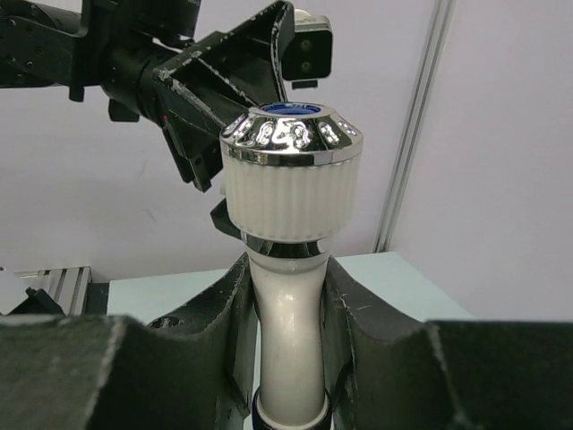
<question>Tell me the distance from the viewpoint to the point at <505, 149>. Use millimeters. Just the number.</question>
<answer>657</answer>
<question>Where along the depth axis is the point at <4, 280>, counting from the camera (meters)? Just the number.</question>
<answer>0.382</answer>
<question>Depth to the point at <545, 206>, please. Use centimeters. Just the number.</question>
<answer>59.3</answer>
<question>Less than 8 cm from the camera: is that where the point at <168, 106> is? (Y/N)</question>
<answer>N.</answer>
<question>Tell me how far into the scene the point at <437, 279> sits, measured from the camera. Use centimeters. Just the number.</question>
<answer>82.6</answer>
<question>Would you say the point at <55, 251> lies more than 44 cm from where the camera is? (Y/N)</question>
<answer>Y.</answer>
